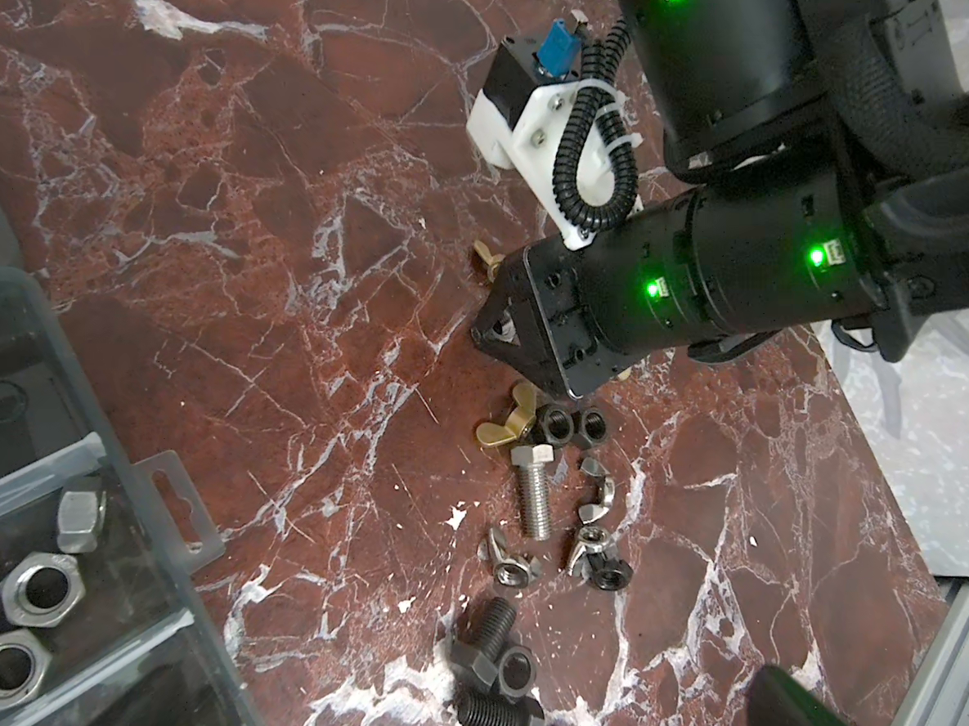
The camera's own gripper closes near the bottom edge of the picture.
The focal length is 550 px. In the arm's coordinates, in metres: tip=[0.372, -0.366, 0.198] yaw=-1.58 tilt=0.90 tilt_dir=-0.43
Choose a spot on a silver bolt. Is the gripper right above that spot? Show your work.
Silver bolt: pixel (535, 455)
Going straight down, the gripper lands at: (280, 636)
Error right in the picture ≈ 0.123 m
Error up in the picture ≈ 0.083 m
Picture right, in the arm's axes = (cos(yaw), sin(yaw)) = (cos(-1.58), sin(-1.58)) = (-0.009, -1.000)
Picture up, in the arm's axes = (-sin(yaw), cos(yaw)) = (1.000, -0.009)
Move = error right × picture right + error up × picture up = 0.123 × (-0.009, -1.000) + 0.083 × (1.000, -0.009) = (0.082, -0.124) m
New position = tip + move = (0.372, -0.366) + (0.082, -0.124) = (0.454, -0.490) m
Length of the move = √(0.082² + (-0.124)²) = 0.149 m
Lined up (within 0.02 m)? 0.149 ≥ 0.02, so no
